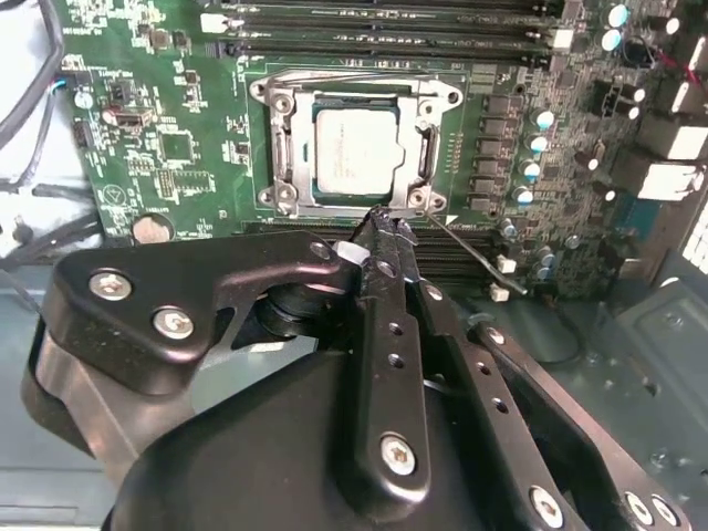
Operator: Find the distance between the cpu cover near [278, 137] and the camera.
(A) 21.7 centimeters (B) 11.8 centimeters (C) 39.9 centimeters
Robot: (A)
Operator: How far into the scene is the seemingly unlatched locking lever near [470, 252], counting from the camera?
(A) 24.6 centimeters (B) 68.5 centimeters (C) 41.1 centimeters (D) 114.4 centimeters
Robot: (A)
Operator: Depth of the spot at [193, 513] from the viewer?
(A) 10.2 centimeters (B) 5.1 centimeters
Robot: (B)
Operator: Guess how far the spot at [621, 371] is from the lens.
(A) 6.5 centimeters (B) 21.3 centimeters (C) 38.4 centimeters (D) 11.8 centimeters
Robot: (B)
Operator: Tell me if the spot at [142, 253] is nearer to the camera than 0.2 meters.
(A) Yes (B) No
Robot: (A)
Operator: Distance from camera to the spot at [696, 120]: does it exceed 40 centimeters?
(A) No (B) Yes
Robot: (A)
